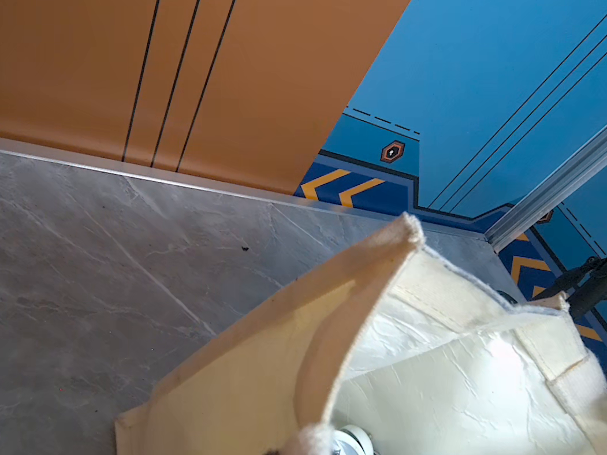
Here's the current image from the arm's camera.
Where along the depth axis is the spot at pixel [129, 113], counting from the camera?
That's 493 mm.

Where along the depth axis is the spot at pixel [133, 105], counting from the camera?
That's 489 mm.

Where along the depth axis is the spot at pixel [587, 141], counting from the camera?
That's 860 mm.

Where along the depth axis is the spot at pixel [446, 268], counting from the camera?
That's 182 mm.

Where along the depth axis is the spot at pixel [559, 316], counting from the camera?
That's 228 mm.

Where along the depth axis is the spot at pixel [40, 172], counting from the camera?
That's 429 mm.

